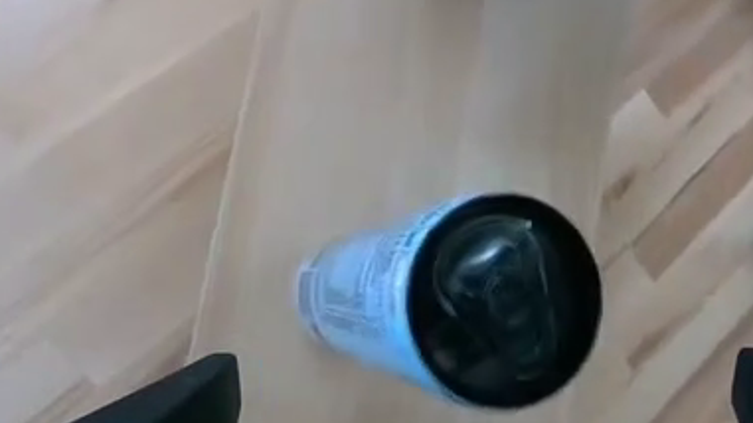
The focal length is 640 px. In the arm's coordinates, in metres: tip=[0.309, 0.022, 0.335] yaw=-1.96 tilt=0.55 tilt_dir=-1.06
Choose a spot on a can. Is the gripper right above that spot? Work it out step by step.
Can: at (453, 297)
Going straight down, the gripper lands at: (388, 365)
Error right in the image ≈ 0.014 m
Error up in the image ≈ 0.016 m
Image right, in the arm's axes = (cos(yaw), sin(yaw)) = (cos(-1.96), sin(-1.96)) = (-0.379, -0.925)
Image up, in the arm's axes = (-sin(yaw), cos(yaw)) = (0.925, -0.379)
Move = error right × image right + error up × image up = 0.014 × (-0.379, -0.925) + 0.016 × (0.925, -0.379) = (0.009, -0.019) m
New position = tip + move = (0.309, 0.022) + (0.009, -0.019) = (0.318, 0.003) m
Distance to move = √(0.009² + (-0.019)²) = 0.021 m
Lined up (within 0.02 m)? 0.021 ≥ 0.02, so no
